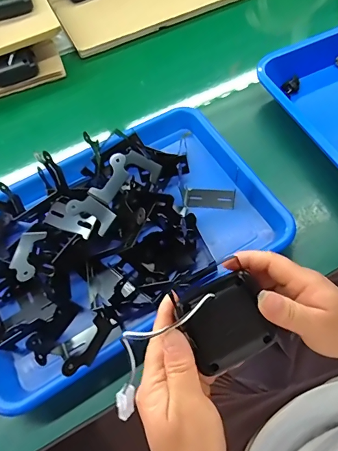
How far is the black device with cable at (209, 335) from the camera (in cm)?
28.4
